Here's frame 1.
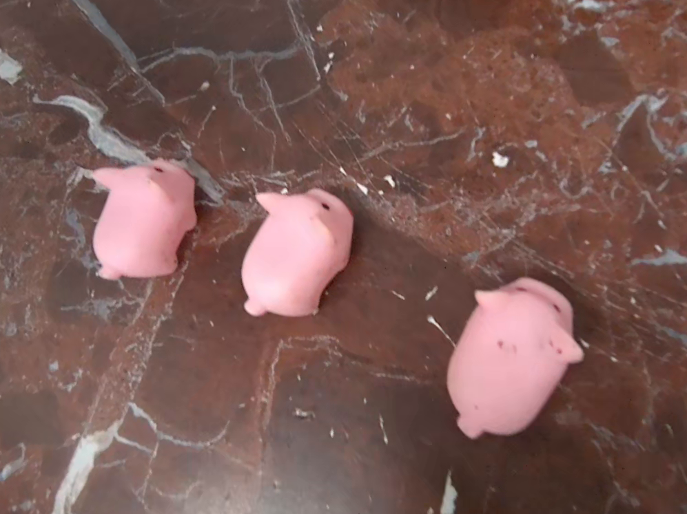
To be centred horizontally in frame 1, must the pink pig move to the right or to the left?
left
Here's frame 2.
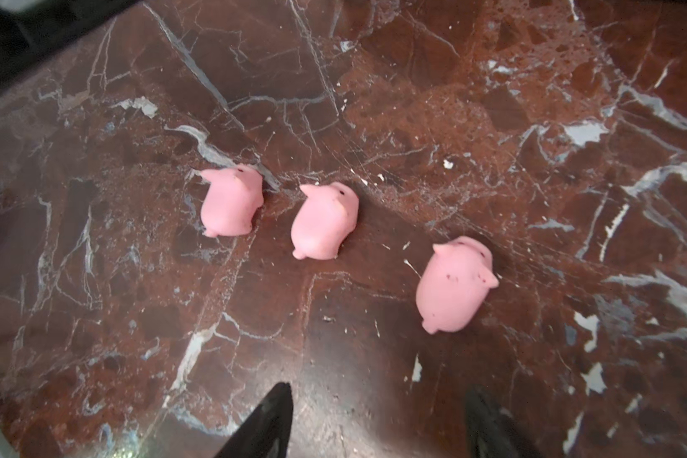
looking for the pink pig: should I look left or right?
right
